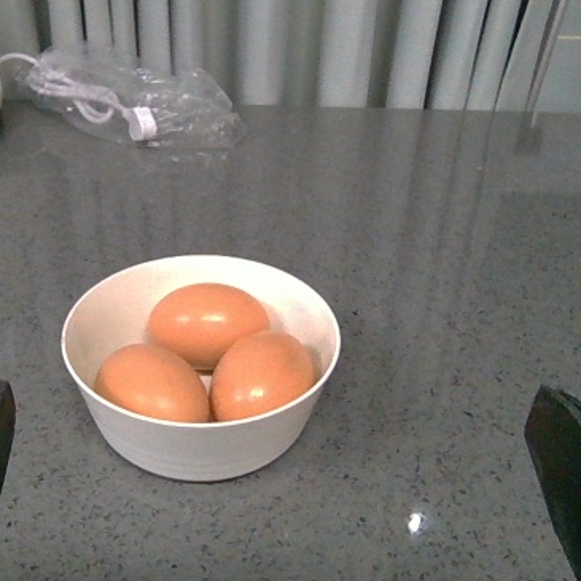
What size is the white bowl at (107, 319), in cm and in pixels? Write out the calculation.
Physical size ≈ 11.1 cm
Edges: (67, 367), (333, 367)
Apparent size = 333 − 67 = 266 px
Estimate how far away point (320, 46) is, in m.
0.721
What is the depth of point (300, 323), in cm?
30.2
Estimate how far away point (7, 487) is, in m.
0.259
